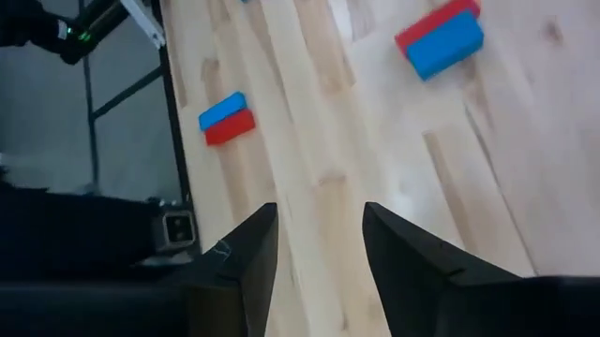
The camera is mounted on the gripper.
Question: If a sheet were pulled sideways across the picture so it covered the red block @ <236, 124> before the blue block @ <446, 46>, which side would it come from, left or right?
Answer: Left

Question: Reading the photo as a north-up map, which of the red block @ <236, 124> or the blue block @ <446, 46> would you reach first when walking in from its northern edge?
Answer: The blue block

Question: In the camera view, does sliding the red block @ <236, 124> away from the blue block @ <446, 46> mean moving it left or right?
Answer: Left

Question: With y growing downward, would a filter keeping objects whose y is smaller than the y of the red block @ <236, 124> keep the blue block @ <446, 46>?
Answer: Yes

